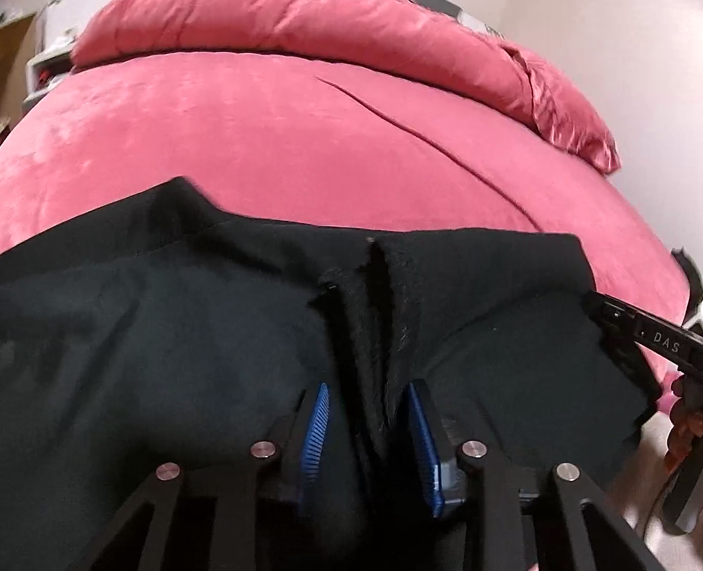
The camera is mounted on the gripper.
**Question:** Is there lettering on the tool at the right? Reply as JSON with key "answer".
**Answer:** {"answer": "yes"}

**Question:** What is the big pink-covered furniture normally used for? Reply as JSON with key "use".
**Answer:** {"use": "sleeping"}

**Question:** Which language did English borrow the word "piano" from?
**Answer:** From Italian

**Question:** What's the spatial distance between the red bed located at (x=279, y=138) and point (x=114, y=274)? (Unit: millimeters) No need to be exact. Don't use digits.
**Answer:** Two hundred seventeen millimetres

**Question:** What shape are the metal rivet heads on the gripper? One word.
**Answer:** Round

